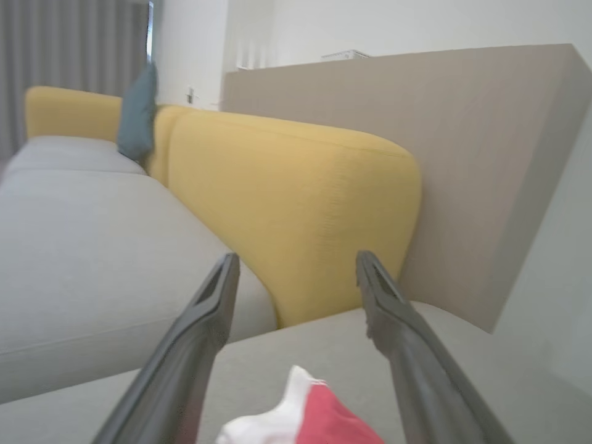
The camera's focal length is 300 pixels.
Depth estimate for point (573, 174), please. Measure in cm.
69.3 cm

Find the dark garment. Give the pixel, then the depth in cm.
Not in frame

How far is point (510, 281) from me, looking through this camera, in cm?
75.4 cm

